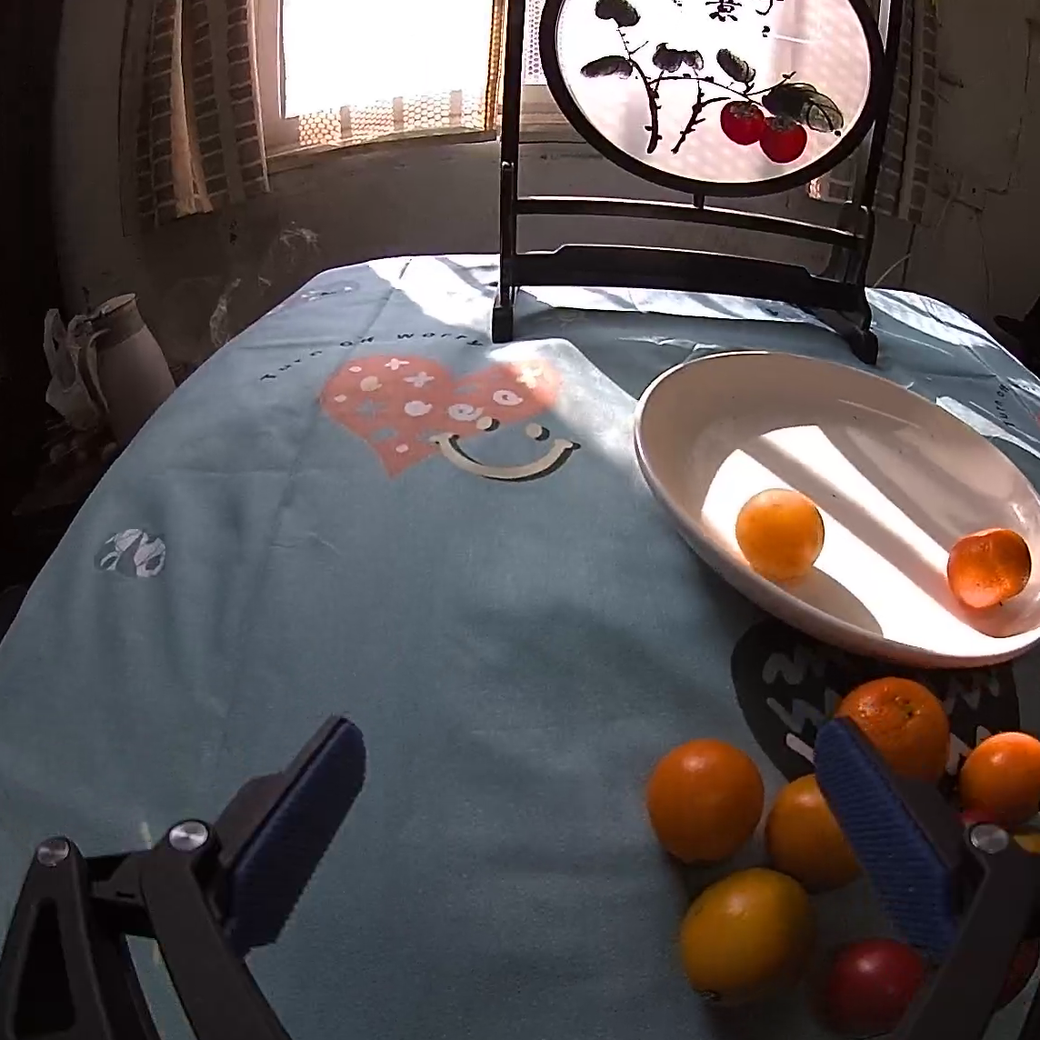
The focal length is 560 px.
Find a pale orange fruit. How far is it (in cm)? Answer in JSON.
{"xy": [777, 532], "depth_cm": 22.4}
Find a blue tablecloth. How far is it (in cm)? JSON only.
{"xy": [370, 620], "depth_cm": 21.4}
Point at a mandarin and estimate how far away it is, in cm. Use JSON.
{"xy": [987, 567], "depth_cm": 20.6}
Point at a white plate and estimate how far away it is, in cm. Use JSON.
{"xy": [1032, 515], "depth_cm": 25.9}
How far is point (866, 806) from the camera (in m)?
0.086
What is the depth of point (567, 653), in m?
0.212
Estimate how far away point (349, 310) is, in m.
0.464
